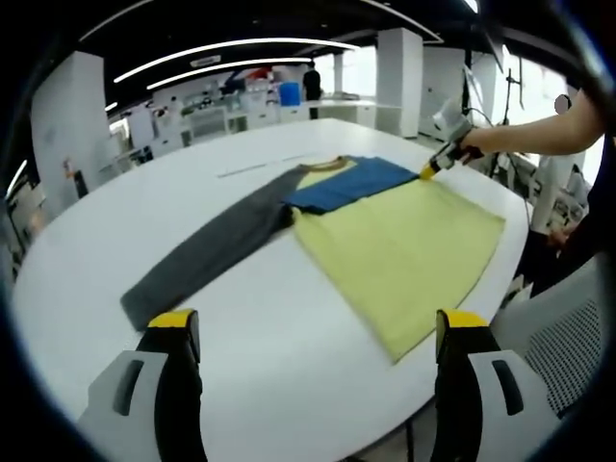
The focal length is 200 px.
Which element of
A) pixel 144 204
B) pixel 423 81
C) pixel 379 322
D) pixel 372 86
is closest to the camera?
pixel 379 322

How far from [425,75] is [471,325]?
18.478ft

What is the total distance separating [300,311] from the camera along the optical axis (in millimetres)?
193

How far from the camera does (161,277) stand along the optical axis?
216 mm

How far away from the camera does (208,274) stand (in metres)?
0.226

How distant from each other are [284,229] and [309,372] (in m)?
0.200

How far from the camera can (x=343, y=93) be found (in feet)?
13.798

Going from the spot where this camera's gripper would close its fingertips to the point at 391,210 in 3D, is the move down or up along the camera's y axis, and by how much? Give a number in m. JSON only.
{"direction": "up", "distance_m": 0.078}

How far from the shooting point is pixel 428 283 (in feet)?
0.689

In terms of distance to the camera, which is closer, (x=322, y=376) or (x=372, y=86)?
(x=322, y=376)

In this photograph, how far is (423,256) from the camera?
0.802 feet

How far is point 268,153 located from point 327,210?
1.256ft

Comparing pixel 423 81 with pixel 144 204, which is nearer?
pixel 144 204

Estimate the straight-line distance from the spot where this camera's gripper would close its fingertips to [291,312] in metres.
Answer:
0.080

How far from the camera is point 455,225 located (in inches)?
11.53

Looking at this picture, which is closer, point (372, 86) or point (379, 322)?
point (379, 322)

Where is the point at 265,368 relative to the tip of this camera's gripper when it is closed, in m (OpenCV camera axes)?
(-0.042, 0.074, 0.020)

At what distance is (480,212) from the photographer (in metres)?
0.326

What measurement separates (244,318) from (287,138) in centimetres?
71.9

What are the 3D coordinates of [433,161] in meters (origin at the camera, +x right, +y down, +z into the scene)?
(0.266, -0.148, 0.393)

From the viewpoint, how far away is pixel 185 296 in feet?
0.648

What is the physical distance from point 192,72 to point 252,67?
1933 millimetres

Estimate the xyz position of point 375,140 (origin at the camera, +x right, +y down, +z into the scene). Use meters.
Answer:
(0.230, -0.335, 0.721)

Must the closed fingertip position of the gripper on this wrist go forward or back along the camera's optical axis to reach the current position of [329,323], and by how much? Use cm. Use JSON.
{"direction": "forward", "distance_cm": 5.7}

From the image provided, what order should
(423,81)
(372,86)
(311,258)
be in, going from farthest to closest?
(372,86)
(423,81)
(311,258)

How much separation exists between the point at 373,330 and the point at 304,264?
11.4 centimetres

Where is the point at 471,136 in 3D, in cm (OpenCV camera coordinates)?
(32.0, -18.7, 30.2)
